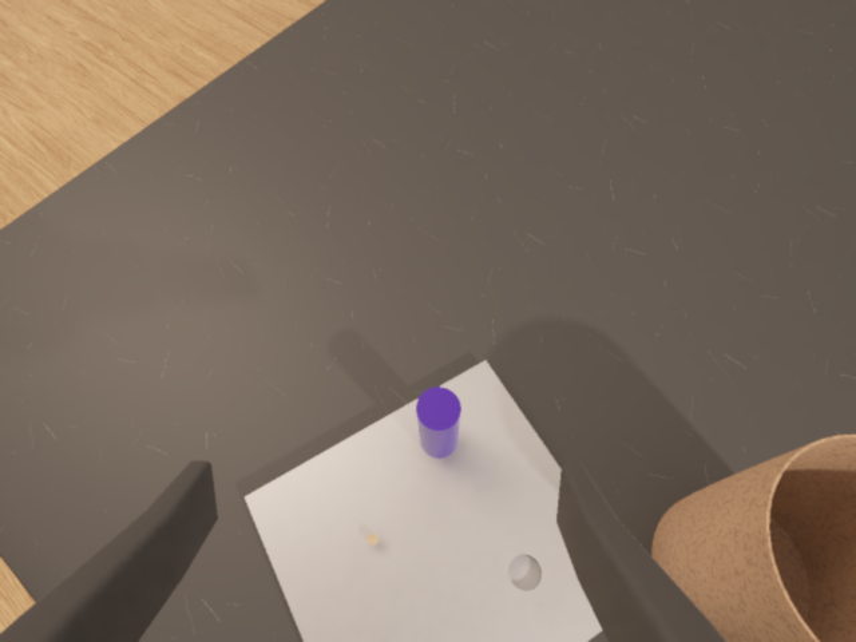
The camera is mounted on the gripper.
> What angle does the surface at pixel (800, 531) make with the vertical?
3 deg
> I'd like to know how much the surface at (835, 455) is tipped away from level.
90 deg
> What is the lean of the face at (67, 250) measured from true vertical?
90 deg
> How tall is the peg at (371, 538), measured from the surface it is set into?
0.008 metres
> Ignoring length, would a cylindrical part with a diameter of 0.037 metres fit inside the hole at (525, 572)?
no
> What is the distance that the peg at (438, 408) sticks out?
0.068 metres
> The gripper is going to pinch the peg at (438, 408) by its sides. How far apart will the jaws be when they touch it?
0.025 metres
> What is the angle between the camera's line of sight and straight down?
27 deg
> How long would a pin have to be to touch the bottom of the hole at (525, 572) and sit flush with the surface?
0.008 metres
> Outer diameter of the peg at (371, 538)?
0.006 metres
